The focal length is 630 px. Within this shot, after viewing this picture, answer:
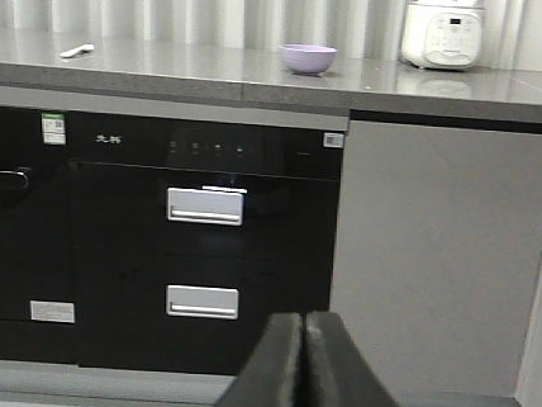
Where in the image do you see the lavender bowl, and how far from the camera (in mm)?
(307,58), 1392 mm

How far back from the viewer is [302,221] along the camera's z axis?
4.590ft

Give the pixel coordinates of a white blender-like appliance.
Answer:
(448,0)

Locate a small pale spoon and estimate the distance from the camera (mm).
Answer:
[76, 51], 1480 mm

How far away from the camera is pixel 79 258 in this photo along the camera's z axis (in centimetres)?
145.8

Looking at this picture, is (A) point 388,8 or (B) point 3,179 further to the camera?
(A) point 388,8

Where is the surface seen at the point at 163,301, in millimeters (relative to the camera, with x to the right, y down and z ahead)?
(-249, 229, 1488)

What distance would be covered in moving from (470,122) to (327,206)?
35.3 cm

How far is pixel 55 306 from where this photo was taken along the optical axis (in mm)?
1505

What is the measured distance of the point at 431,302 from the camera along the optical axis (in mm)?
1452

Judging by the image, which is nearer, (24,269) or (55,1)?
(24,269)

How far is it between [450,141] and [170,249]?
66.4 centimetres

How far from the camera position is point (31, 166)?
1388mm

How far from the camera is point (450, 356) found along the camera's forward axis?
1.50m

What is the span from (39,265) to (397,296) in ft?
2.69

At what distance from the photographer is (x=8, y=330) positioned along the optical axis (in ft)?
5.03

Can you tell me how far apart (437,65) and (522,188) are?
481 millimetres

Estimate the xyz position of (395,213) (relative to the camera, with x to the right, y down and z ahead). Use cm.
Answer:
(27.7, 2.3, 137.7)

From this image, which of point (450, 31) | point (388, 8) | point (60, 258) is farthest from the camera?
point (388, 8)

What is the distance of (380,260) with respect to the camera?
1.42 metres
